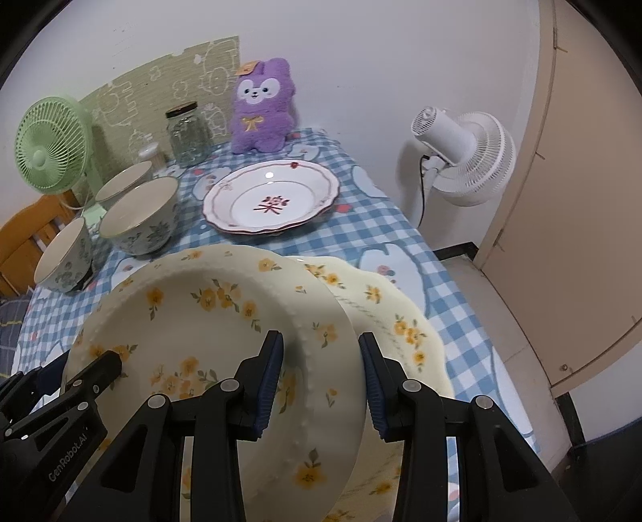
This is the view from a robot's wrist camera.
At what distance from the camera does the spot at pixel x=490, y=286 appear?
1100 mm
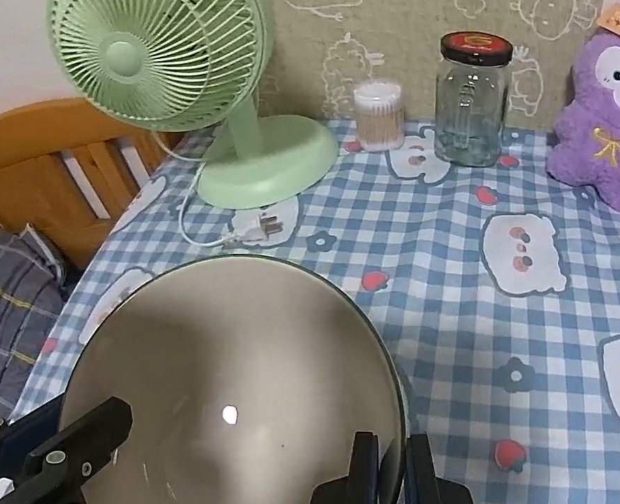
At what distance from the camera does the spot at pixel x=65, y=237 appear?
909 mm
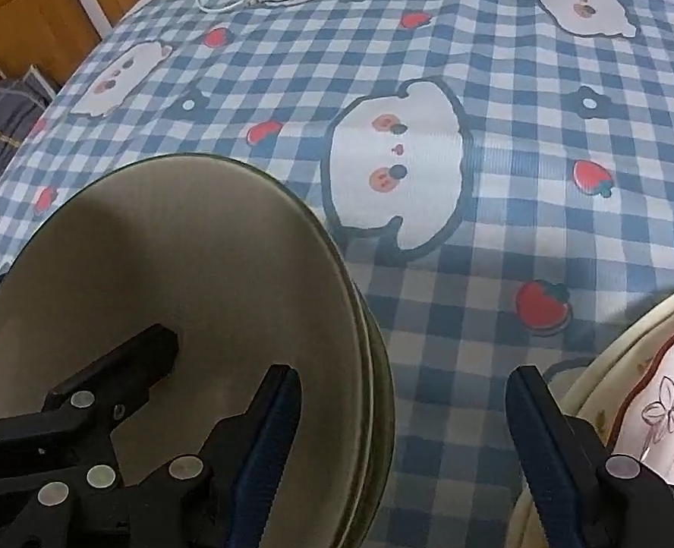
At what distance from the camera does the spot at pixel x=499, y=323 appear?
189 mm
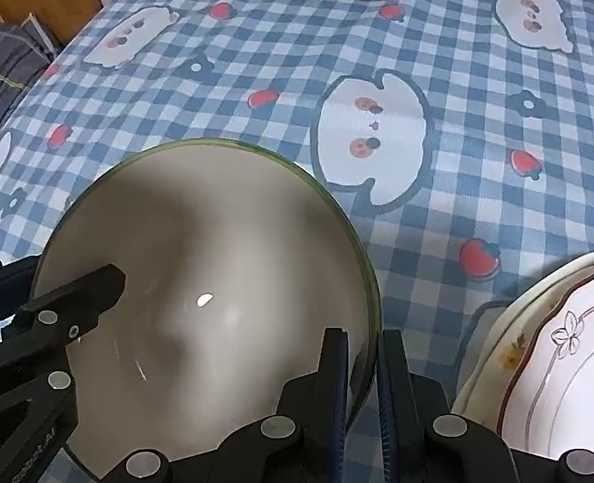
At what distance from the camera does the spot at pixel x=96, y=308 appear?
152 mm
